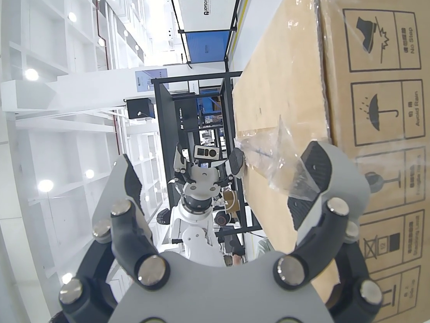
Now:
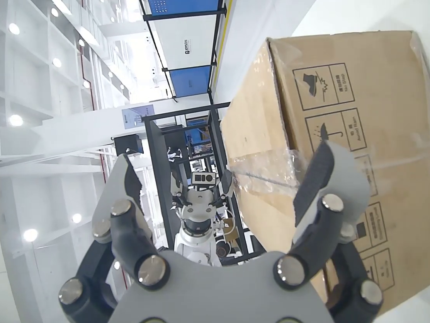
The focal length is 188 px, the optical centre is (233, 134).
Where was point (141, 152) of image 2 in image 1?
[153, 116]
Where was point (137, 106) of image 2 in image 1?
[151, 69]
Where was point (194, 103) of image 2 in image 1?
[208, 70]
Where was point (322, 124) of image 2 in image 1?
[373, 96]
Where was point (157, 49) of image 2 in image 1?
[175, 8]
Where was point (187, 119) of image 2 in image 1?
[200, 87]
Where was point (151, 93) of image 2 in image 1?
[166, 56]
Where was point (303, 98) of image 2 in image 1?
[352, 53]
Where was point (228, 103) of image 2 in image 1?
[244, 69]
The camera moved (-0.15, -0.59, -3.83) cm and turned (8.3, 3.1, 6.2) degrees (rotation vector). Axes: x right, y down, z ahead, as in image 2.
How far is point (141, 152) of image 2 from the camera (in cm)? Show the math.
Same point in image 1: (153, 116)
Lens distortion: small
Without the rotation = (153, 116) rotated by (-8.3, -3.1, -6.2) degrees = (141, 153)
Parallax in y = 153 - 152 = 1 px, too small to triangulate
Depth by eye ≈ 385.2 cm
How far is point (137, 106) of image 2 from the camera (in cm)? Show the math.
Same point in image 1: (151, 69)
Lens distortion: small
Without the rotation = (151, 69) rotated by (-8.3, -3.1, -6.2) degrees = (137, 106)
Parallax in x = 137 - 137 = 0 px, too small to triangulate
Depth by eye ≈ 360.3 cm
